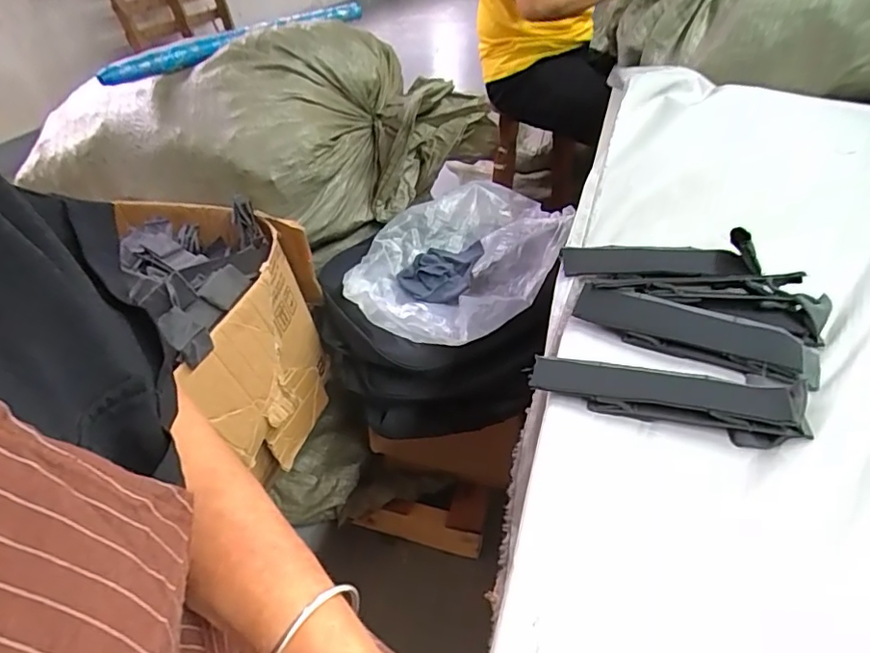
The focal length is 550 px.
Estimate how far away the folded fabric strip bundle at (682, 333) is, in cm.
47.5
